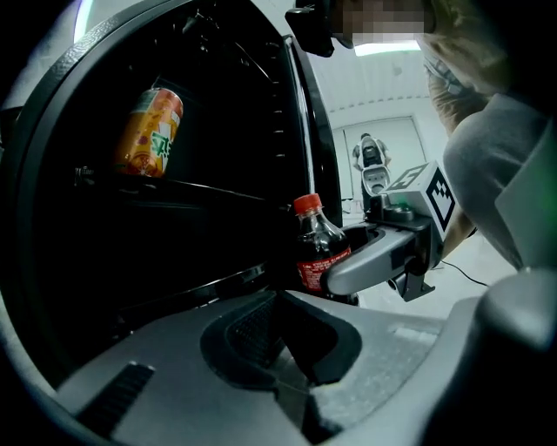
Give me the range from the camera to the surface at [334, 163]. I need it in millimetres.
Around 265 mm.
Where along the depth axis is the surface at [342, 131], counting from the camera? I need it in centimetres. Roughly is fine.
Around 260 cm.
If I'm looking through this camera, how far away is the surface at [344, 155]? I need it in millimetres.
Around 2682 mm.
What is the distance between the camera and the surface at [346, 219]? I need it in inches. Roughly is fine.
Around 100 in.
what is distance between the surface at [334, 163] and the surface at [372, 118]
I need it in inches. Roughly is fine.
Around 139 in.
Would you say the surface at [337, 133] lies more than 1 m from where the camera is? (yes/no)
Yes.
